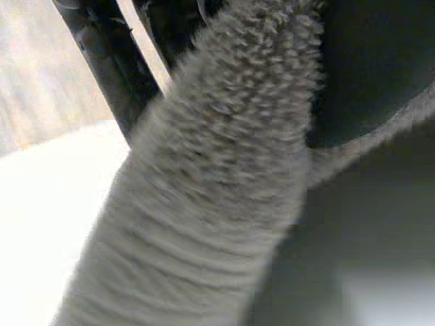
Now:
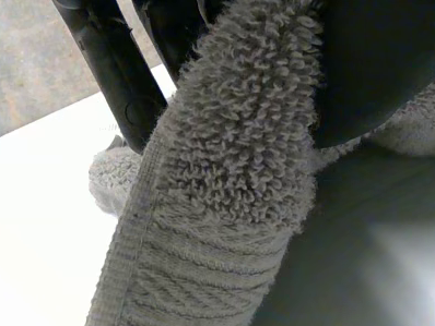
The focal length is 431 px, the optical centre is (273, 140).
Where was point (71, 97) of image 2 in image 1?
[81, 122]
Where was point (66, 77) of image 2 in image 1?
[76, 102]
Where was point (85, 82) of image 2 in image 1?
[96, 109]
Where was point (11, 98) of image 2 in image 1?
[17, 119]
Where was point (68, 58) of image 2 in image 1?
[81, 84]
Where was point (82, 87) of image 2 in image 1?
[92, 113]
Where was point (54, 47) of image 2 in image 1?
[68, 71]
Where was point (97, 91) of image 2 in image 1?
[107, 119]
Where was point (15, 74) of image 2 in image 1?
[26, 95]
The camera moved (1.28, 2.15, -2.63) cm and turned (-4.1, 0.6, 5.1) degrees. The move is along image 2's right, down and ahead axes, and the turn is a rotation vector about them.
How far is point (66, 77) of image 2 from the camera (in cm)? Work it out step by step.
In image 1: (76, 102)
Lens distortion: small
Corrected for the turn = (76, 102) rotated by (4.1, -0.6, -5.1) degrees = (65, 89)
Shift in y = 89 - 77 = 12 px
Pixels from centre = 89 - 140 = -51 px
Depth = (focal length * move down - pixels from centre * move ahead) / shift = (431 * 2.15 - (-51) * (-2.63)) / 12 = (926.65 - 134.13) / 12 = 792.52 / 12 = 66.0 cm
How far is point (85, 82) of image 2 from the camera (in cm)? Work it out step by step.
In image 1: (96, 109)
Lens distortion: small
Corrected for the turn = (96, 109) rotated by (4.1, -0.6, -5.1) degrees = (86, 94)
Shift in y = 94 - 82 = 12 px
Pixels from centre = 94 - 140 = -46 px
Depth = (focal length * move down - pixels from centre * move ahead) / shift = (431 * 2.15 - (-46) * (-2.63)) / 12 = (926.65 - 120.98) / 12 = 805.67 / 12 = 67.1 cm
